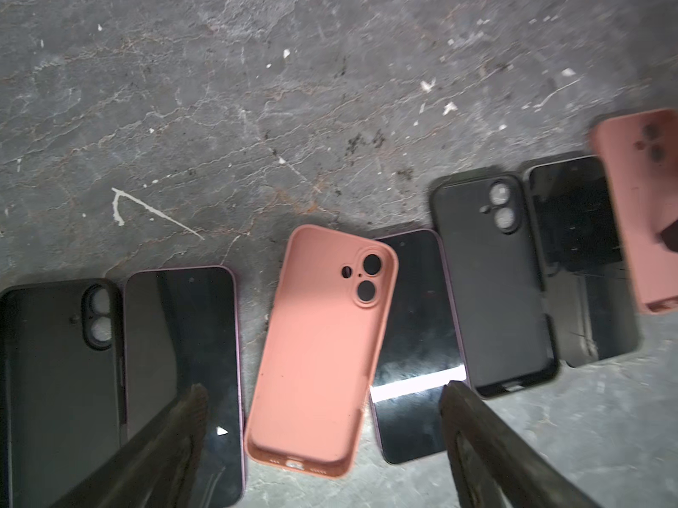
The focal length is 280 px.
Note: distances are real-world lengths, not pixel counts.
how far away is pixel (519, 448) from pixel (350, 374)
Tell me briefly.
14.4 cm or so.
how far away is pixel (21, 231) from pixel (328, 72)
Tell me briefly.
23.8 cm or so.
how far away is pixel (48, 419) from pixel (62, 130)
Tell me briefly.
17.9 cm or so.
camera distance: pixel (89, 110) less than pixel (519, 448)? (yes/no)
No
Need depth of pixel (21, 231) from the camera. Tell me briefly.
About 18.0 cm from the camera.
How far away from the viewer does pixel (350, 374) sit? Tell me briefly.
Roughly 20.5 cm from the viewpoint.
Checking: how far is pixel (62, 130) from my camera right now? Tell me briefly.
Estimated at 18.5 cm.
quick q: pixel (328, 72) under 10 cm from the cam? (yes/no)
No
